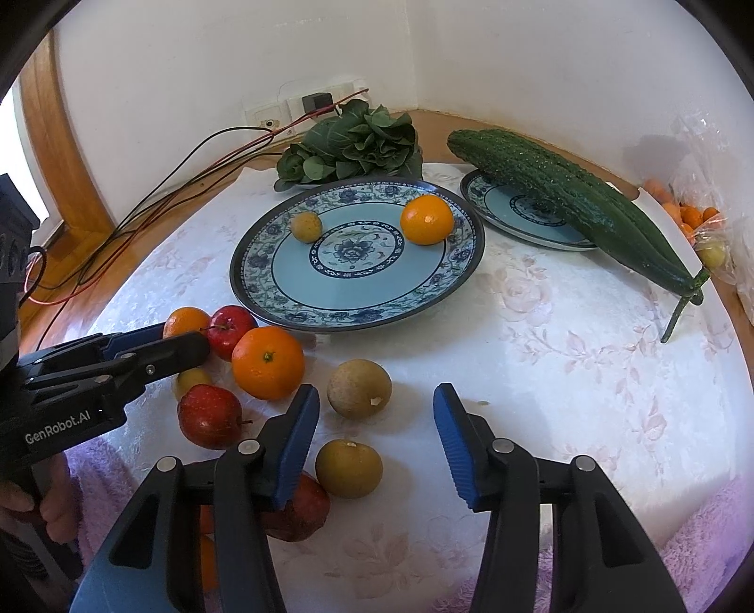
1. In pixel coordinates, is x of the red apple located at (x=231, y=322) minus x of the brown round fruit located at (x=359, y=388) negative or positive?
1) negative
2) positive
1) negative
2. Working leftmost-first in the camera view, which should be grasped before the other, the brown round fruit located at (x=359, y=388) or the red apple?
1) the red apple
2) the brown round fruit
1) the red apple
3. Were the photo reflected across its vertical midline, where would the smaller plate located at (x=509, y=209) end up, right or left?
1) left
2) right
1) left
